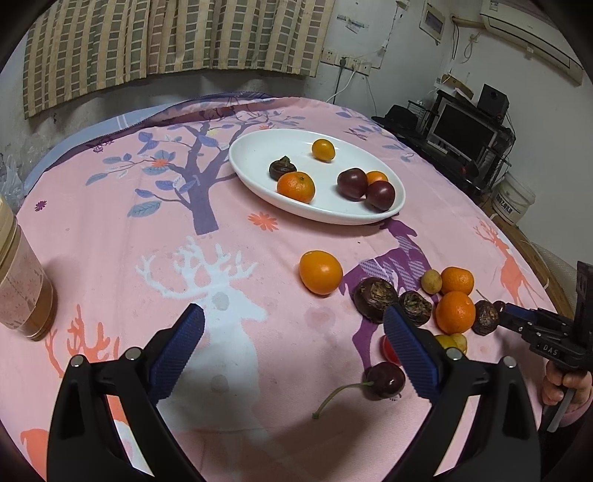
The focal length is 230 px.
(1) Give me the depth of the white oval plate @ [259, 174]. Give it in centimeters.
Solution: Close to 29.7 centimeters.
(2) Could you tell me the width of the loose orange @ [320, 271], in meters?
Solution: Just about 0.039 meters.
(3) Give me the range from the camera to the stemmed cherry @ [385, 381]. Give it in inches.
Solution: Looks like 4.9 inches.
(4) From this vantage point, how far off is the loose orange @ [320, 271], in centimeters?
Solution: It's roughly 17.8 centimeters from the lens.
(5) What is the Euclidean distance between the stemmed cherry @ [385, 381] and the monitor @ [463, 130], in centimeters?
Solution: Just about 163.1 centimeters.
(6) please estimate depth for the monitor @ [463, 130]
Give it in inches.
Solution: About 41.1 inches.
